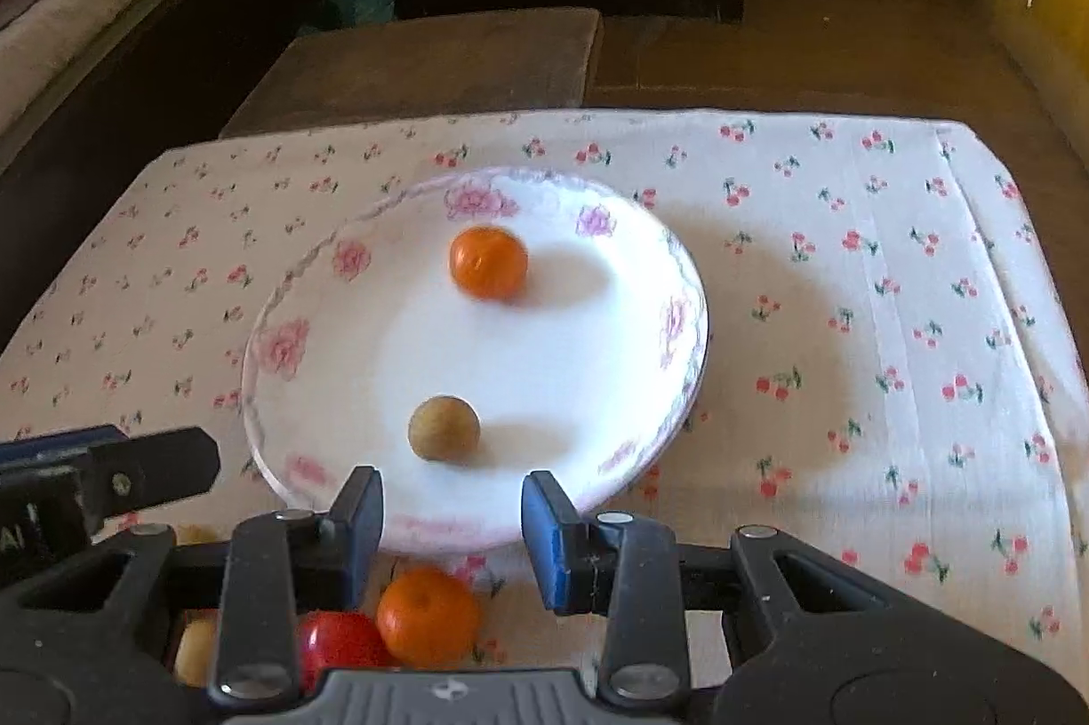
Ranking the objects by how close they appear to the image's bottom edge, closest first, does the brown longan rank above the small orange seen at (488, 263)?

yes

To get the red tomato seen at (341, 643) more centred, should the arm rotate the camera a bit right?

no

